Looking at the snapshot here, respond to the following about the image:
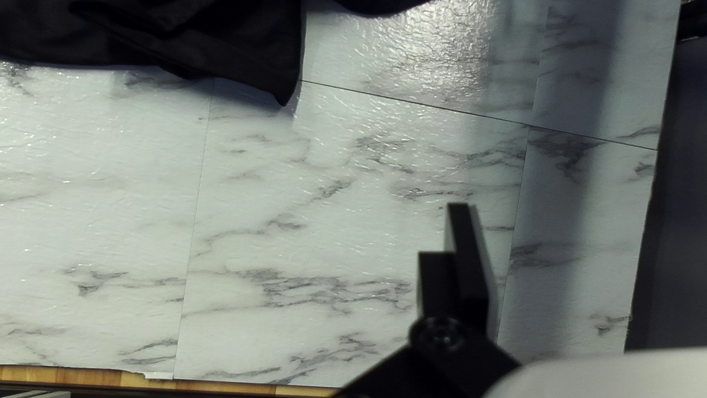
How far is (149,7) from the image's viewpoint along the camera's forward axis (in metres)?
0.500

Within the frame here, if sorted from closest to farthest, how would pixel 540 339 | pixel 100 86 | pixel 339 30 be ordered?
pixel 100 86
pixel 339 30
pixel 540 339

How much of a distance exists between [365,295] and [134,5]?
0.315 m

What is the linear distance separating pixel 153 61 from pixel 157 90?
0.024 metres

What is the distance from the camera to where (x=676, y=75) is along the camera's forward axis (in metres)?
0.637

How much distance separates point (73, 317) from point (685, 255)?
0.594 meters

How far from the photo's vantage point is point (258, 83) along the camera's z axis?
51.7 centimetres

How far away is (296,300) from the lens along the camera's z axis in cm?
55.1

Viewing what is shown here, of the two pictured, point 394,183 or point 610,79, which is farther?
point 610,79

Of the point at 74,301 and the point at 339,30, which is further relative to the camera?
the point at 339,30

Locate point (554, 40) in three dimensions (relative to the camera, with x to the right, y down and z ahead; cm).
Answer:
(20.3, -16.0, 59.5)

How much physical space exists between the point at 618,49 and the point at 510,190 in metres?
0.190

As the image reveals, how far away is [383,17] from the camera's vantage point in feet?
1.824

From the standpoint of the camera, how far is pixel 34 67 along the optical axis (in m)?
0.496

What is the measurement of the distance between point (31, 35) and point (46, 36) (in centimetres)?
1.0

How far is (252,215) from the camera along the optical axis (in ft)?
1.766

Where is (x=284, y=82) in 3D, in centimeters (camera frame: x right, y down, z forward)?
(-5.9, -10.1, 52.5)

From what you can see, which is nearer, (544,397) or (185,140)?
(544,397)

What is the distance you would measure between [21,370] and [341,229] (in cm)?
29.0

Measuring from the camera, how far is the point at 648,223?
0.641 meters

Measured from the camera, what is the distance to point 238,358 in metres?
0.542

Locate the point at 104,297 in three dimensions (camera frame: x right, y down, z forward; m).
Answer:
(-0.208, 0.083, 0.515)

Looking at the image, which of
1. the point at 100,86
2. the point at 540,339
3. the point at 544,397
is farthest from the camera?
the point at 540,339
